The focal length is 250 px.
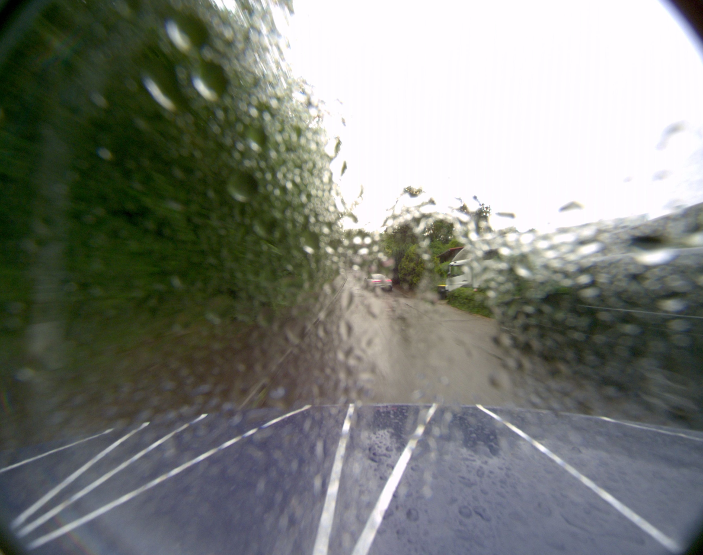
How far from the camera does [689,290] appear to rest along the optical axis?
8.16 feet

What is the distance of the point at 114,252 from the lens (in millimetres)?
3082

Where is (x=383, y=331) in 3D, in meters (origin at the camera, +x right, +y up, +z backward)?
(1.03, -1.71, -8.22)

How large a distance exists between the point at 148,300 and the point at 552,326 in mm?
6221

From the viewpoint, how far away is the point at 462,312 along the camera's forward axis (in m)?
11.4

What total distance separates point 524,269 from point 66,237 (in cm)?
1118

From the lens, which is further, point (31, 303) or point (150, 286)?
point (150, 286)

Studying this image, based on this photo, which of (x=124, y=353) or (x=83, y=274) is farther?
(x=124, y=353)

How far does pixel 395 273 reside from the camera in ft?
76.4

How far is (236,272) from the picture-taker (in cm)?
553

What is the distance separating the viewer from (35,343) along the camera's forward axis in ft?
8.46

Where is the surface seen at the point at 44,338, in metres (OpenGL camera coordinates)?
(-2.92, -0.55, -2.34)

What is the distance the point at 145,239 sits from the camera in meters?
3.81

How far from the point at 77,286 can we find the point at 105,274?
10.5 inches

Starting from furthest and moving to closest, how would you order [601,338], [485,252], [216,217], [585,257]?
[485,252]
[585,257]
[216,217]
[601,338]

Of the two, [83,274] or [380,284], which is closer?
[83,274]

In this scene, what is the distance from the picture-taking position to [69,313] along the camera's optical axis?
8.71 ft

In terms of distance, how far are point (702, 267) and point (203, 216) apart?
9.64 m

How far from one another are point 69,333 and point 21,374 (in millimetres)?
935

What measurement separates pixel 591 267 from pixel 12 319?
1486 centimetres

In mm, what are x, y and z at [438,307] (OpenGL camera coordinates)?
(5263, -1680, -15243)

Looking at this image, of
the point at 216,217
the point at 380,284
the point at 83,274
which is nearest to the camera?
the point at 83,274

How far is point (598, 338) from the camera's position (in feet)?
10.6
